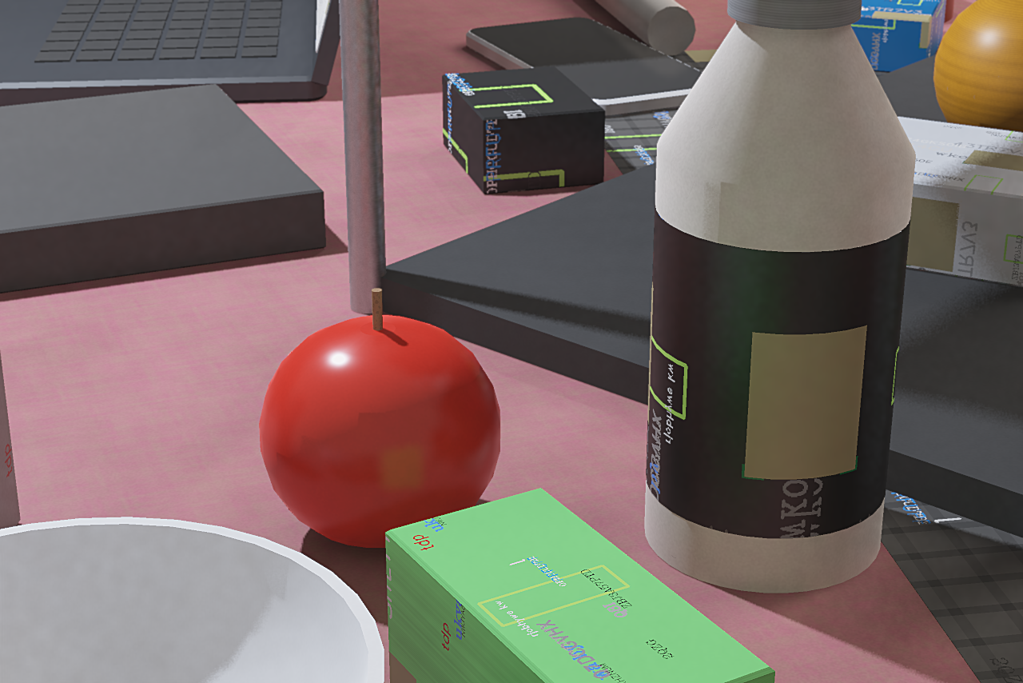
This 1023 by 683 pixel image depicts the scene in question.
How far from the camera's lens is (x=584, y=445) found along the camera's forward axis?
515 millimetres

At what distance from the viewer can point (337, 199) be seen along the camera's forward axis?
709mm

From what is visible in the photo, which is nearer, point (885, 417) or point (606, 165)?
point (885, 417)

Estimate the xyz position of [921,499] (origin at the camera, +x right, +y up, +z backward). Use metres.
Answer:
(0.108, -0.042, -0.484)

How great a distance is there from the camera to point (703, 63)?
0.895m

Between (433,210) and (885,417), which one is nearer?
(885,417)

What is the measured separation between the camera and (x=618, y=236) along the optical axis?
25.04 inches

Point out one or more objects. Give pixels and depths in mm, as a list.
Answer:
- phone [591,62]: 864 mm

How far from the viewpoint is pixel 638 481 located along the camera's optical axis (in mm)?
496

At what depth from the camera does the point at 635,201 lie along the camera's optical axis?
670 millimetres

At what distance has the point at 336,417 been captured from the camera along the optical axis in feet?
1.418

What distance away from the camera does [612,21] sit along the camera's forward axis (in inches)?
38.33

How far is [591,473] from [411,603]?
0.430 ft

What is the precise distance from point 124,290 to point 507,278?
132 millimetres

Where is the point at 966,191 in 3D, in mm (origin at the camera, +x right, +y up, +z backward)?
(146, 48, -589)

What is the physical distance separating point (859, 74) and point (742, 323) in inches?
2.41

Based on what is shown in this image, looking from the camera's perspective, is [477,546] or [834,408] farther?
[834,408]

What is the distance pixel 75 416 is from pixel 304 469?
0.403ft
